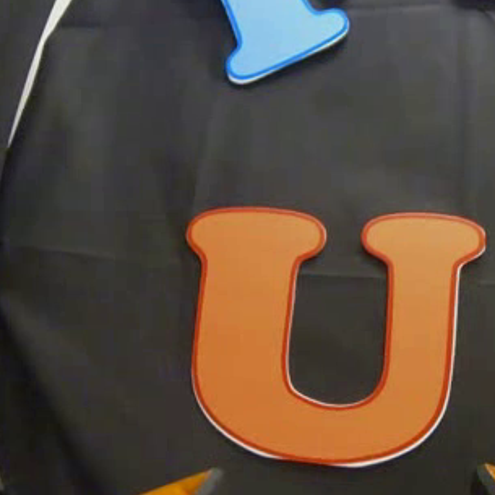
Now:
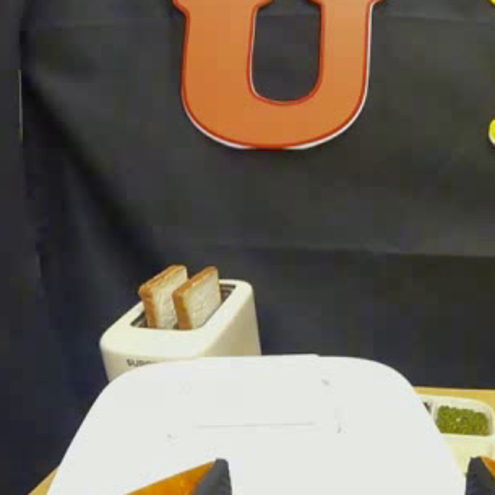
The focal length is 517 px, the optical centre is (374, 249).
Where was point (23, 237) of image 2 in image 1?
out of view
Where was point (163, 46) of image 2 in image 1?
[171, 300]
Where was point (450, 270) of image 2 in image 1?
out of view
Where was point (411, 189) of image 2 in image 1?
out of view
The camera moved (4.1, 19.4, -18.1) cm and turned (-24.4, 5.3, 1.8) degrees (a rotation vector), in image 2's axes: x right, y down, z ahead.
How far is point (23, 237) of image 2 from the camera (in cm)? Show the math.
Match in image 1: out of view, so can't triangulate
Depth ≈ 69.6 cm
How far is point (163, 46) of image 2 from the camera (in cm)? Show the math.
Match in image 1: (171, 300)
Lens distortion: too large to triangulate
Depth ≈ 69.9 cm
